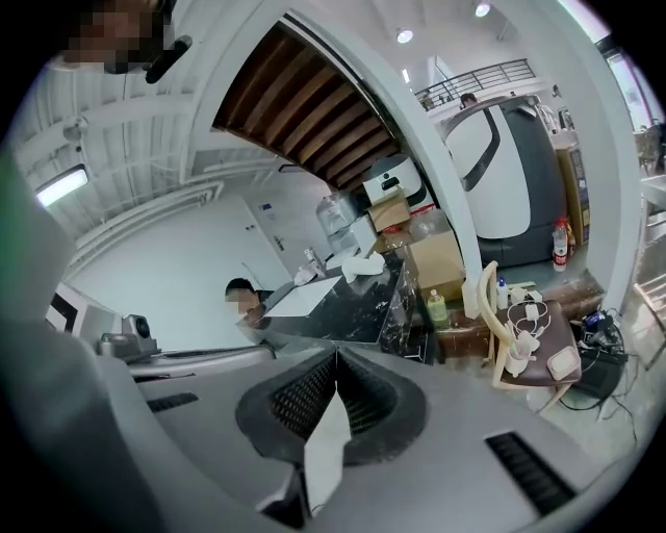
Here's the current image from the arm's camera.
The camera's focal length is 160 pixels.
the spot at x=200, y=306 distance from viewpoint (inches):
72
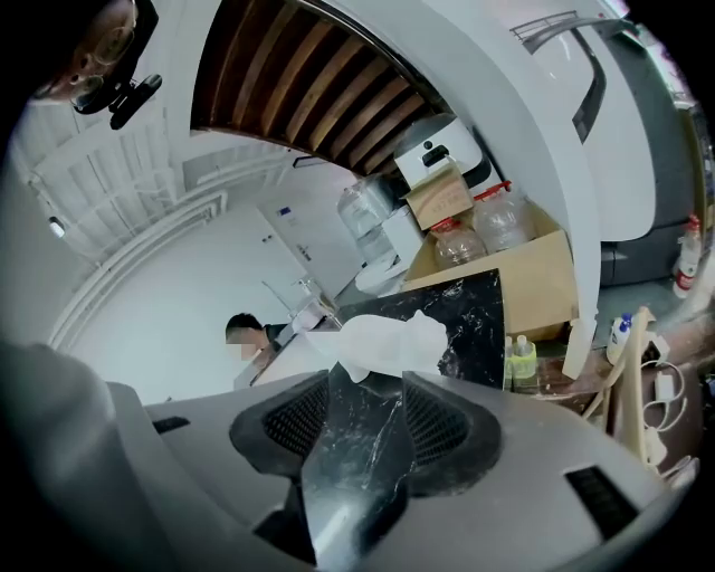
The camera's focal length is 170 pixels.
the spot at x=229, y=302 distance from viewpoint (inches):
76
